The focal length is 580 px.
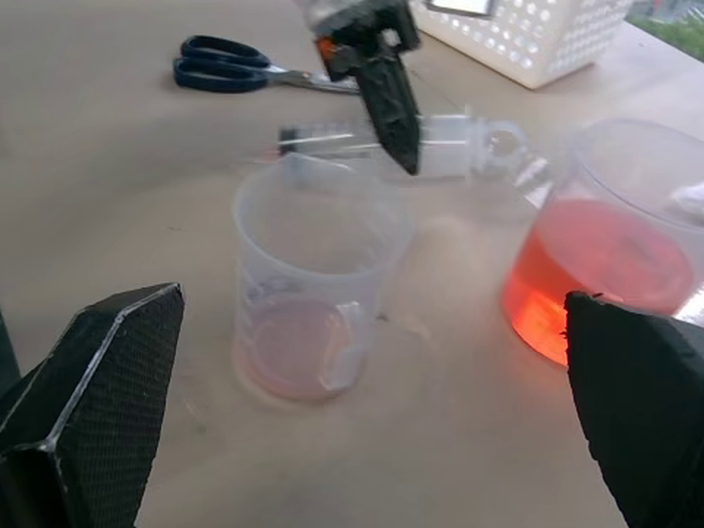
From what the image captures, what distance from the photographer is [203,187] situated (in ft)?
1.185

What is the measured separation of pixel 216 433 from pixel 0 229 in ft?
0.567

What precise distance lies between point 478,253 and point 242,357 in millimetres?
168

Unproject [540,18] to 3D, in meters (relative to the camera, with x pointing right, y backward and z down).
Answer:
(0.158, -0.502, -0.207)

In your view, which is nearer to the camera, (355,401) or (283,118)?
(355,401)

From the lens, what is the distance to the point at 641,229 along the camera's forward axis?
266 mm

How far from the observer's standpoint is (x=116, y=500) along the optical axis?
0.069m

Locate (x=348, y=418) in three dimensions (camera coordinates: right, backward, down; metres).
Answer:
(-0.002, -0.267, 0.072)

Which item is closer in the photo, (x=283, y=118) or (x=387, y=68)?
(x=387, y=68)

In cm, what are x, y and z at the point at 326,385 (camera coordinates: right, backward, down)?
(-1.3, -27.1, 5.7)

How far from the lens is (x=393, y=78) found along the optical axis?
329mm

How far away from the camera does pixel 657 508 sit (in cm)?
7.5

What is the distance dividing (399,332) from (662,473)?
23.7 cm

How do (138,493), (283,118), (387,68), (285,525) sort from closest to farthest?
(138,493) < (285,525) < (387,68) < (283,118)

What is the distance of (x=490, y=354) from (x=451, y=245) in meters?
0.082

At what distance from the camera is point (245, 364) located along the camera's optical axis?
0.892 ft

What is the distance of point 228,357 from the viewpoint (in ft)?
0.909

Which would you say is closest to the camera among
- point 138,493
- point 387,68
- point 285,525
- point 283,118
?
point 138,493

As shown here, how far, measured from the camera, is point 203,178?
0.367 meters

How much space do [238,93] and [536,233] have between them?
0.834 feet

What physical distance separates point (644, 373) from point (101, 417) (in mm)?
70

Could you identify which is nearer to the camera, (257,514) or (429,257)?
(257,514)

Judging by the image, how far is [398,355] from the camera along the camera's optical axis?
29.9cm
